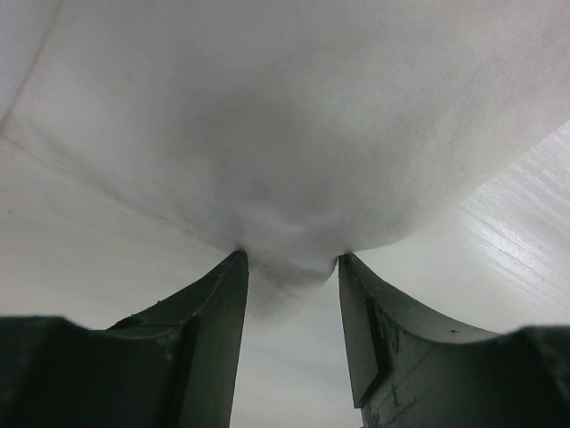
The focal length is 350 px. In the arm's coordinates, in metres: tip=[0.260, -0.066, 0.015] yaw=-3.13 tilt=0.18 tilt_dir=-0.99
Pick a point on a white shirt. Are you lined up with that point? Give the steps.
White shirt: at (294, 134)
Spot straight below the gripper: (292, 252)
Error right in the image ≈ 0.002 m
Error up in the image ≈ 0.058 m
Image right, in the arm's axes = (cos(yaw), sin(yaw)) = (cos(-3.13), sin(-3.13)) = (-1.000, -0.012)
Image up, in the arm's axes = (-sin(yaw), cos(yaw)) = (0.012, -1.000)
Move = error right * image right + error up * image up = 0.002 * (-1.000, -0.012) + 0.058 * (0.012, -1.000) = (-0.001, -0.058) m
Goal = tip + move = (0.260, -0.066) + (-0.001, -0.058) = (0.259, -0.124) m
Length of the move = sqrt((-0.001)^2 + (-0.058)^2) = 0.058 m
Lined up (within 0.02 m)? 0.058 >= 0.02, so no
